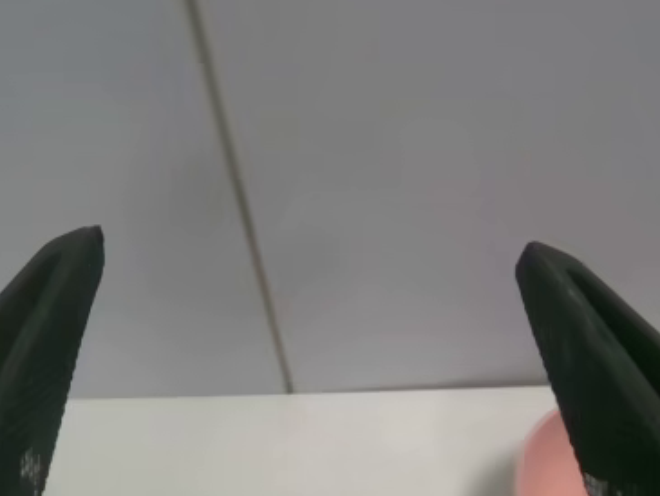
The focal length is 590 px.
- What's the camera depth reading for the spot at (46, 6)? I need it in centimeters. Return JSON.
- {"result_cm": 26.9}
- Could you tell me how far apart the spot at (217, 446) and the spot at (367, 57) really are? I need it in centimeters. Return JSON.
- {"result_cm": 31.1}
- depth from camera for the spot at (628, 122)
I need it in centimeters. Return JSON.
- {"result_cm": 31.9}
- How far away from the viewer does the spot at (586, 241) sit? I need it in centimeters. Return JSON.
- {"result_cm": 37.2}
